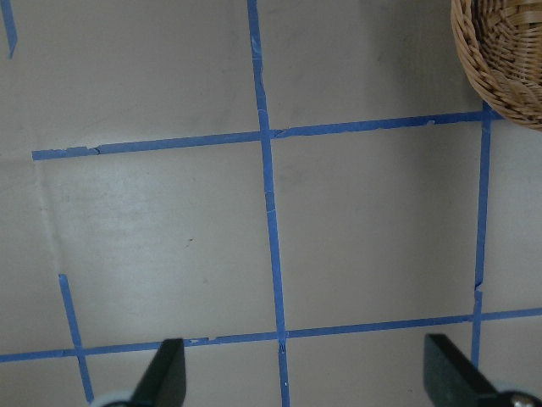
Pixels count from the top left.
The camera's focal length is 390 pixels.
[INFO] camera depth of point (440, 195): 44cm
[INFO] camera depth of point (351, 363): 49cm
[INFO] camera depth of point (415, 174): 43cm
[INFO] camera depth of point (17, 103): 41cm
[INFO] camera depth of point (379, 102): 41cm
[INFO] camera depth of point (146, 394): 11cm
